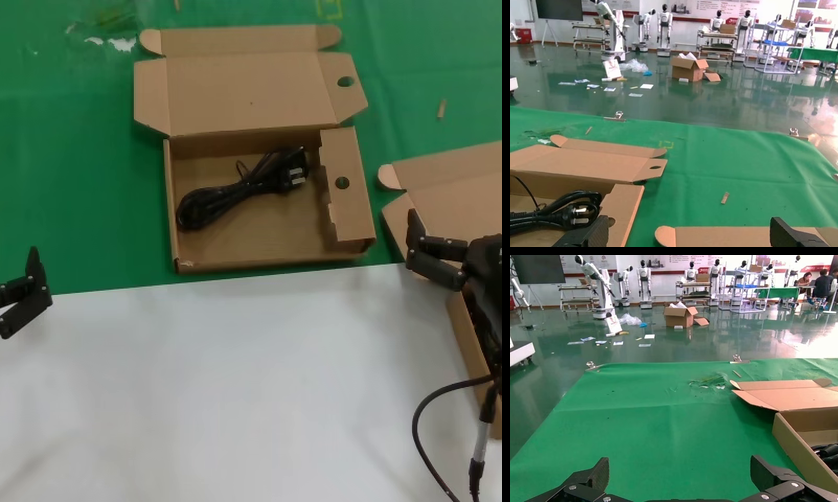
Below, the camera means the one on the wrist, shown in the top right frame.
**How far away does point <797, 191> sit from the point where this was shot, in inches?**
18.7 in from the camera.

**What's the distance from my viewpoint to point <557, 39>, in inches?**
Estimated at 228.8 in.

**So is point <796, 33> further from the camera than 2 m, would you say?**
yes

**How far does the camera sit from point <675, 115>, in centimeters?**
Approximately 282.1 cm.

